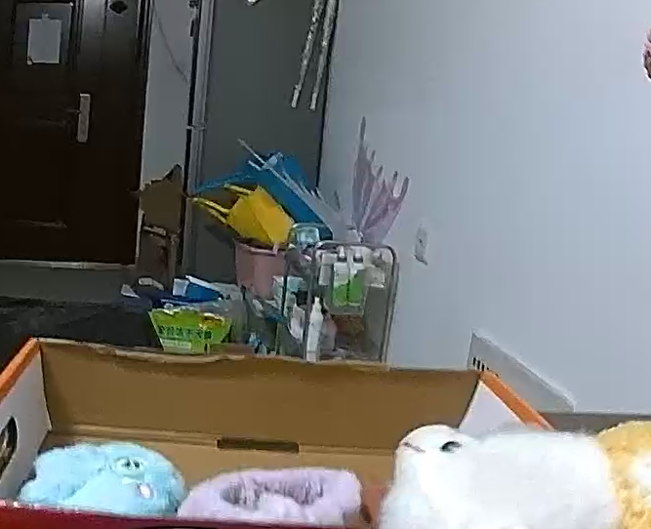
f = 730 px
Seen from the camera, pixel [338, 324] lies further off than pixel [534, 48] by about 0.70 m.
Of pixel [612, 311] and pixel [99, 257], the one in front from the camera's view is pixel [612, 311].
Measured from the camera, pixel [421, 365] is 1.89 m away.
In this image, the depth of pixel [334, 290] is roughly 1.99 m.
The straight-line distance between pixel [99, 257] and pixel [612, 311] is 4.05 m.
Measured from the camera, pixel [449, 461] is 0.19 m away.
